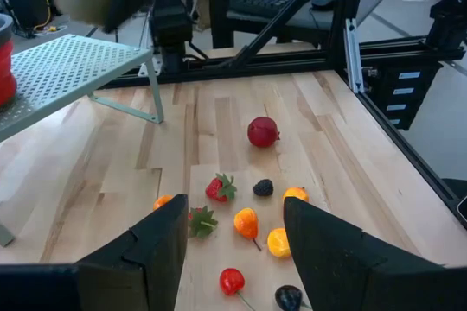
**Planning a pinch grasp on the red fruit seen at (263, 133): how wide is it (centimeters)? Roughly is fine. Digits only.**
5

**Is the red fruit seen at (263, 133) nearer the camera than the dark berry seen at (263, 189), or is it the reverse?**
dark berry

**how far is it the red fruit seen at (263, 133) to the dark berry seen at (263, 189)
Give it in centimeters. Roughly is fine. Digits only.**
10

